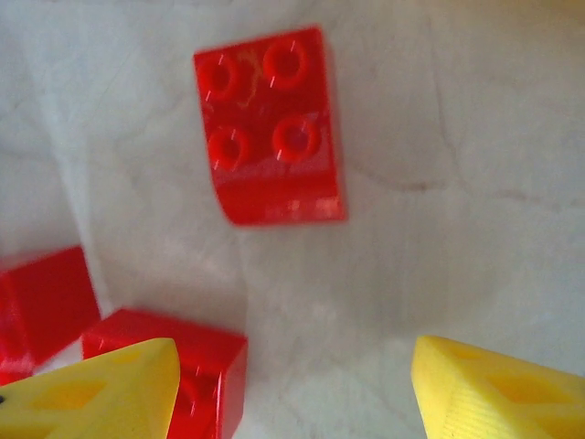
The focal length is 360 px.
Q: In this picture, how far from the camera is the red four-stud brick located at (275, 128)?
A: About 8.0 cm
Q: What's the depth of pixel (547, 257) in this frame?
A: About 9.2 cm
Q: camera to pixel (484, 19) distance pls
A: About 8.5 cm
